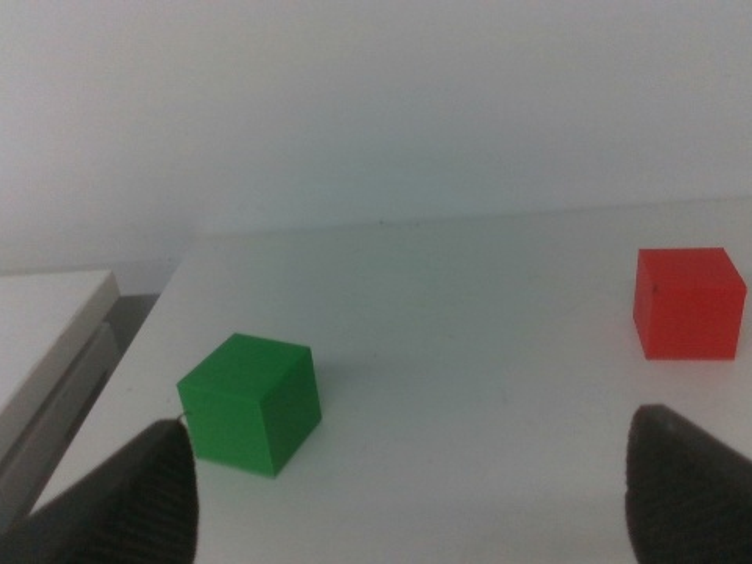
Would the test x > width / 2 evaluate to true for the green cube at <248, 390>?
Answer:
no
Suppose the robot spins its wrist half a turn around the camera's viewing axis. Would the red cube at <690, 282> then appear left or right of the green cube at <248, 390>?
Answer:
left
